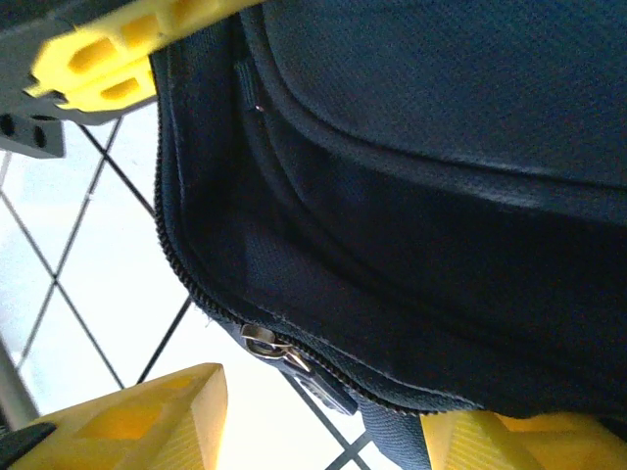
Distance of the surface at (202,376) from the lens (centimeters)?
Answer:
8.1
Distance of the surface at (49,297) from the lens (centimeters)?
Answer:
26.3
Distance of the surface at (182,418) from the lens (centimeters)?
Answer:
6.6
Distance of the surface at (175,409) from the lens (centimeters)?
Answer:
6.8
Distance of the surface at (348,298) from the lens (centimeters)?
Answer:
7.6
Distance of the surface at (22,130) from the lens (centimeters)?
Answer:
10.9
